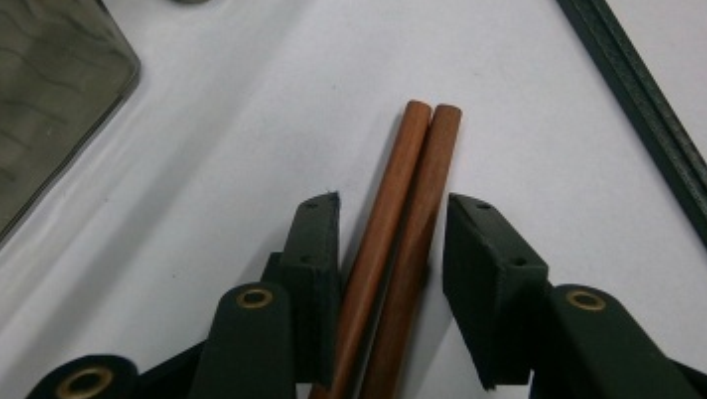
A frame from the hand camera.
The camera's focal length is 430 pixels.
Depth estimate for the surface at (x=134, y=181), please. Give it in centimetres. No need to be exact. Leave out the unit.
Answer: 12
Work out whether the surface at (x=32, y=6) or the surface at (x=425, y=12) is the more distant one.
Answer: surface at (x=425, y=12)
Is the surface at (x=243, y=26) nearer the camera than the surface at (x=88, y=350), or is it the reverse?
Answer: surface at (x=88, y=350)
Tell me the distance between the camera and the surface at (x=582, y=316). Give it in centimetres. No need to be exact. Leave out the unit.
Answer: 6
How far back from the lens is the surface at (x=706, y=118), in centimetres? No need to be exact. Leave out the unit.
Answer: 13
Measure the surface at (x=88, y=350) to the surface at (x=32, y=6), straight line. Give it in centimetres. No need to be exact. Leave out the unit.
Answer: 8
